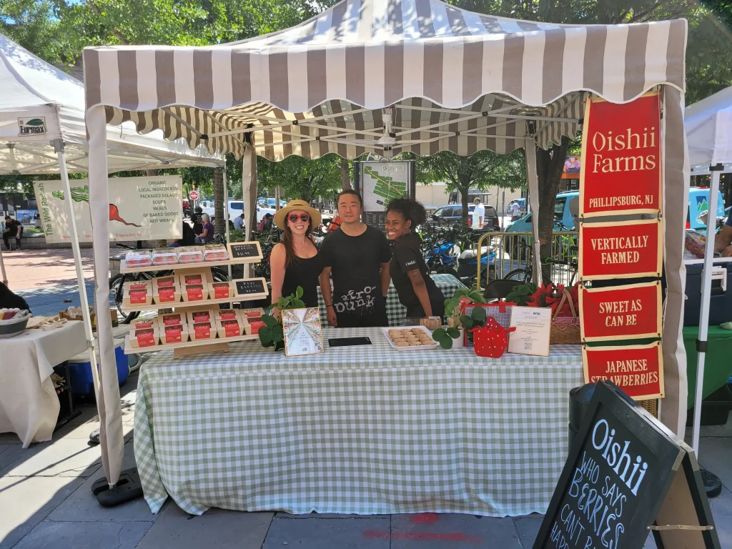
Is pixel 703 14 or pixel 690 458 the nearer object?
pixel 690 458

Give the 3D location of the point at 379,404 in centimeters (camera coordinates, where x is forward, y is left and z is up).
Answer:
(300, -8, -80)

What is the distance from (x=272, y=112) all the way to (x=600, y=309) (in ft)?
13.8

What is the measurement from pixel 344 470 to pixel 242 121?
421cm

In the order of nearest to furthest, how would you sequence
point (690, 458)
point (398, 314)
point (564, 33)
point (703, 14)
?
point (690, 458)
point (564, 33)
point (398, 314)
point (703, 14)

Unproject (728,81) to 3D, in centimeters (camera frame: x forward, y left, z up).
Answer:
(671, -496, 265)

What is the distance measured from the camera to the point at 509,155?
14.8 meters

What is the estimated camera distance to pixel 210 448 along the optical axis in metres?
3.01

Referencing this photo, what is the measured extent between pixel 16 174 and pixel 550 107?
6.61 meters

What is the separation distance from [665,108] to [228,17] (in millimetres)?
12522

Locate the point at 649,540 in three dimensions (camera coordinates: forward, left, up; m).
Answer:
(2.81, -1.62, -1.52)

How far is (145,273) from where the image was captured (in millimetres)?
9703

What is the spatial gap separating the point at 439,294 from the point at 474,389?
160 centimetres

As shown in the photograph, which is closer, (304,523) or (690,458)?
(690,458)

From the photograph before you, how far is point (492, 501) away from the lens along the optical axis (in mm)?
2996

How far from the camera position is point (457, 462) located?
9.84ft

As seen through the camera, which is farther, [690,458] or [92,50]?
[92,50]

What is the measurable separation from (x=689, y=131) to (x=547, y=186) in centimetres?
590

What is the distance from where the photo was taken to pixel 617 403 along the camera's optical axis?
1792mm

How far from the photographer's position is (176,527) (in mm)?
2963

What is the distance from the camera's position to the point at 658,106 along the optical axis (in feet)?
9.31

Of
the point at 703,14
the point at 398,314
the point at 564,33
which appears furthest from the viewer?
the point at 703,14

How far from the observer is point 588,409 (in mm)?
1957
